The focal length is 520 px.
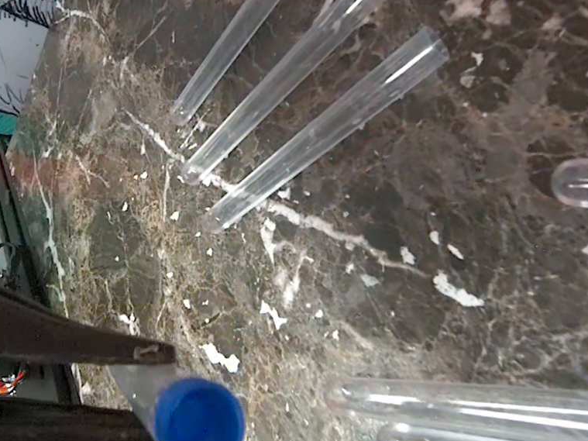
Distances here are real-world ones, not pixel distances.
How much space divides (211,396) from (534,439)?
120mm

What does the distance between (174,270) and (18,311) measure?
200 mm

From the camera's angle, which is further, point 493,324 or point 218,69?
point 218,69

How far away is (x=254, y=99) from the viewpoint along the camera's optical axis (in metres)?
0.279

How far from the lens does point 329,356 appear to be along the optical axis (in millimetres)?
232

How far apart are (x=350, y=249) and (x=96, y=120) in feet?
0.975

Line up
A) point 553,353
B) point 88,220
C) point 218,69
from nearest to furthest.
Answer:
point 553,353 → point 218,69 → point 88,220

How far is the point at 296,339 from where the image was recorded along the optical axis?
24.5 centimetres

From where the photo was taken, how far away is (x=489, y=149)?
196mm

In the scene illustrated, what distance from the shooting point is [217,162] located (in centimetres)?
30.5

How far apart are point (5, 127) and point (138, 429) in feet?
2.085

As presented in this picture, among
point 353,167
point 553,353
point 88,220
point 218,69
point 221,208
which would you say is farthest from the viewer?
point 88,220

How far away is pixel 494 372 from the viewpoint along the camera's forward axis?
18.7 centimetres

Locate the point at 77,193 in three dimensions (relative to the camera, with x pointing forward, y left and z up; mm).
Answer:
(442, 195, 23)

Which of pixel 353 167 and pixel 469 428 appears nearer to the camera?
pixel 469 428

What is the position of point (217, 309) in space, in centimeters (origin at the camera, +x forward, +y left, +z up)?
(28.8, 4.4, -4.5)

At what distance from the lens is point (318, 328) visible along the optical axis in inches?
9.35

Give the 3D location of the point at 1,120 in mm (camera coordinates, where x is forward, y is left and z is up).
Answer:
(634, 387, 123)

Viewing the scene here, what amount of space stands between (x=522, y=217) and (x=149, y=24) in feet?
1.034

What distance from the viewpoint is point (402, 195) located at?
0.217m

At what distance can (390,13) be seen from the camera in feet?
0.768

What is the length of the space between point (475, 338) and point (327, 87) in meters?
0.124

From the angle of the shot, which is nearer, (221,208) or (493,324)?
(493,324)
